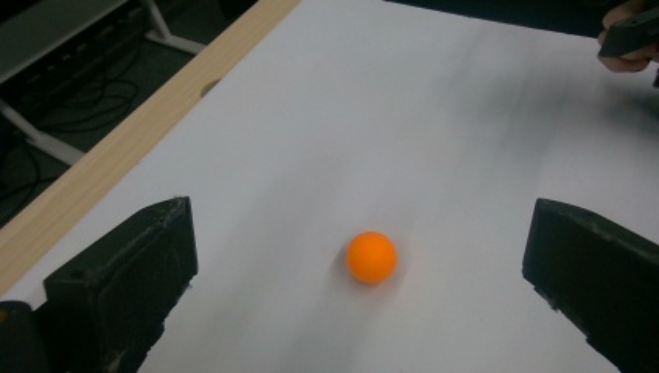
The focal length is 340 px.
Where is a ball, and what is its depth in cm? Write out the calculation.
Location: (372, 257)
Opposite edges: (371, 232), (371, 285)
Apparent size = 285 - 232 = 53 px
Physical size ≈ 4.0 cm
Depth = focal length * physical size / apparent size = 340 * 4.0 / 53 = 25.7 cm
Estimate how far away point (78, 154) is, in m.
1.339
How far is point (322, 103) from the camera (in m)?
0.411
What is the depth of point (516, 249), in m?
0.285
